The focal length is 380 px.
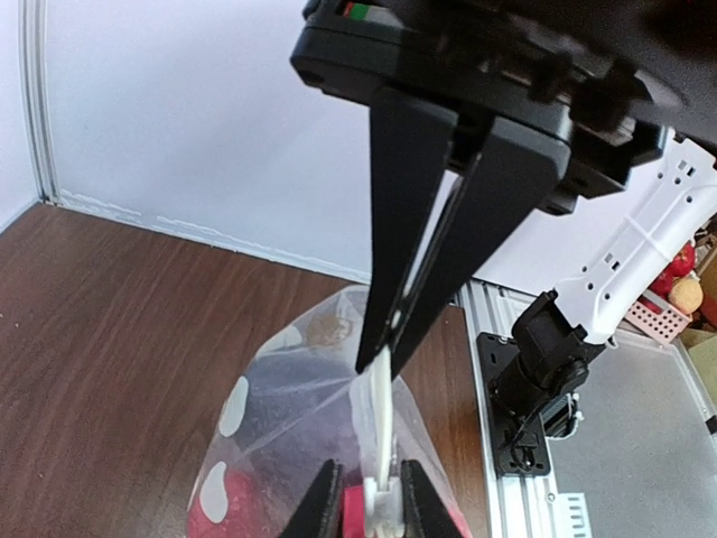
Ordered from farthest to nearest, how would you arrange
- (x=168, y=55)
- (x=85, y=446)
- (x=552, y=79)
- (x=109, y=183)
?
(x=109, y=183) > (x=168, y=55) > (x=85, y=446) > (x=552, y=79)

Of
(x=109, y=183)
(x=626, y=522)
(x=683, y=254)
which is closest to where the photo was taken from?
(x=626, y=522)

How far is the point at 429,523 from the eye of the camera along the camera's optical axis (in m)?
0.062

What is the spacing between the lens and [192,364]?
0.343 meters

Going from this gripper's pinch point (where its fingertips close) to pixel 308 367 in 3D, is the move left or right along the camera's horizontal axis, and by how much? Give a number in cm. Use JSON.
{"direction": "left", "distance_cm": 2.7}

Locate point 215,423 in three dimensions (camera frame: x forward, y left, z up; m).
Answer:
(0.307, 0.139, -0.129)

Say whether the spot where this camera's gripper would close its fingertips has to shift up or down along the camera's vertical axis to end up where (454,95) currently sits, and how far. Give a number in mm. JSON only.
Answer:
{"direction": "up", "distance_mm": 93}

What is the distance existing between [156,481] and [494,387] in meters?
0.360

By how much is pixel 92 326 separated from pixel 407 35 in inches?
16.37

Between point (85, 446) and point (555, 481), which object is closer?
point (85, 446)

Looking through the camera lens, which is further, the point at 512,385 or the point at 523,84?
the point at 512,385

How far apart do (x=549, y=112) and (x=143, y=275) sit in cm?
46.1

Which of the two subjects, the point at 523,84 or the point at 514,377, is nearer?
the point at 523,84

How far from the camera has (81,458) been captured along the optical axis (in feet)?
0.768

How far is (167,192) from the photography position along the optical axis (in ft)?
1.646

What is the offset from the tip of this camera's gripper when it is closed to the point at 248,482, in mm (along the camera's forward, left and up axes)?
(40, 50, -29)

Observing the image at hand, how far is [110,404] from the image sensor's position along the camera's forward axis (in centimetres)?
28.2

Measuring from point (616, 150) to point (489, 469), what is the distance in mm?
346

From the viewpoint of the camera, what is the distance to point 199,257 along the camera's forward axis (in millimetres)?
458

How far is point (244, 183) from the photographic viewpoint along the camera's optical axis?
19.29 inches

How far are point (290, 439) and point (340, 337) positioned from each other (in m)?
0.049

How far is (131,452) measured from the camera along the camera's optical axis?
258 millimetres

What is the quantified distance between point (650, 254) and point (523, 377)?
0.178 meters

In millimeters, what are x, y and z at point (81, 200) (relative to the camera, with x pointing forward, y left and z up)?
(501, 485, 136)

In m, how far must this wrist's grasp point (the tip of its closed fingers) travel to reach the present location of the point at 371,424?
0.015

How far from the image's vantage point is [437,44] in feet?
0.236

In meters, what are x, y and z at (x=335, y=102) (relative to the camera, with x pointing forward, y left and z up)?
(0.420, 0.040, 0.214)
